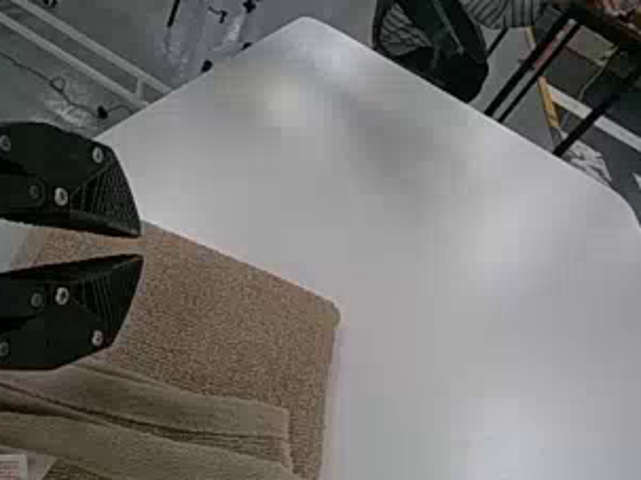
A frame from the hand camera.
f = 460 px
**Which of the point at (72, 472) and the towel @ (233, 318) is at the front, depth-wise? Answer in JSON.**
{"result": "point at (72, 472)"}

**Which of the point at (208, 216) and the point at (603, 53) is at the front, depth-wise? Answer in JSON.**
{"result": "point at (208, 216)"}

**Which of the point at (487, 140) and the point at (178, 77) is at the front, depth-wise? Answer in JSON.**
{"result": "point at (487, 140)"}

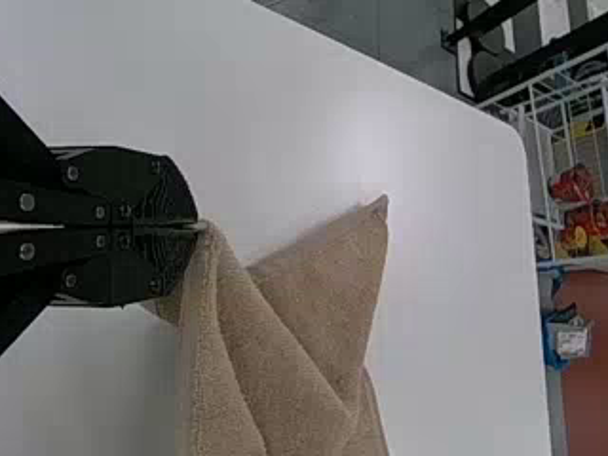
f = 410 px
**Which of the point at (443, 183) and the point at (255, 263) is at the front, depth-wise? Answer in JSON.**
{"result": "point at (255, 263)"}

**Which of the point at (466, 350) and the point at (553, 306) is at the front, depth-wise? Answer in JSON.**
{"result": "point at (466, 350)"}

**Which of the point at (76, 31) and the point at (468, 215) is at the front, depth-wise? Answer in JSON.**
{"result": "point at (76, 31)"}

